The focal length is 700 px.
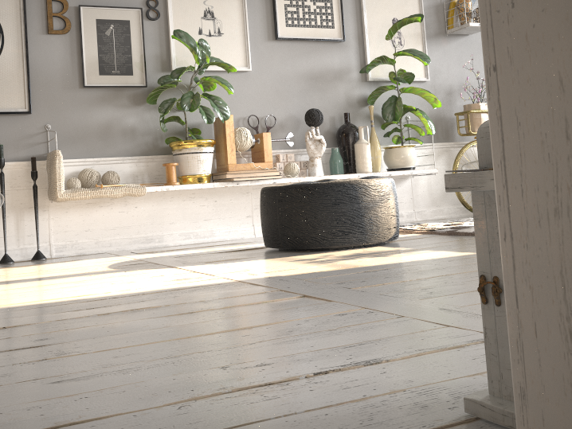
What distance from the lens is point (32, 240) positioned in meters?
4.22

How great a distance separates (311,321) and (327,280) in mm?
719

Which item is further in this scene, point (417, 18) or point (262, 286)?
point (417, 18)

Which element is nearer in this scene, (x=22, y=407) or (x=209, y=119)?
(x=22, y=407)

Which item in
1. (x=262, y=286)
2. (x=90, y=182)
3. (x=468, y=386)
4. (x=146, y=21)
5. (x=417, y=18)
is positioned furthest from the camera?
(x=417, y=18)

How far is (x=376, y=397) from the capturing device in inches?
42.4

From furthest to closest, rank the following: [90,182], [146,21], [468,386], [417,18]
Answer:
[417,18] → [146,21] → [90,182] → [468,386]

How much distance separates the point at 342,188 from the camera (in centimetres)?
346

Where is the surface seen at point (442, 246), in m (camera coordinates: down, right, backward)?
(0.14, 0.72, -3.35)

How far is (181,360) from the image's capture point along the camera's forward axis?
1.39 meters

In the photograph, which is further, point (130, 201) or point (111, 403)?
point (130, 201)

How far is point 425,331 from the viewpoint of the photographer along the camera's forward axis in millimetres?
1512

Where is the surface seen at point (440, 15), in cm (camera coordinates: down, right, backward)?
(-162, 126, -568)

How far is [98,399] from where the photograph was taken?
115cm

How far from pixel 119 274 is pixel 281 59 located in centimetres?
251

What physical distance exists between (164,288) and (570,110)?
2.09m

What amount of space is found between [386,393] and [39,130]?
3.64 m

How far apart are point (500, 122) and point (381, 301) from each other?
1388 mm

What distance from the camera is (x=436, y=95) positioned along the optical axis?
566 cm

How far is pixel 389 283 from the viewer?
2252 millimetres

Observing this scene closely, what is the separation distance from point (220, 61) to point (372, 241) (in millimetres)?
1699

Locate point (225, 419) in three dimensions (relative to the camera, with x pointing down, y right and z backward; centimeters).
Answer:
(29, -9, -102)

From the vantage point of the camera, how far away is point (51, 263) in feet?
12.8
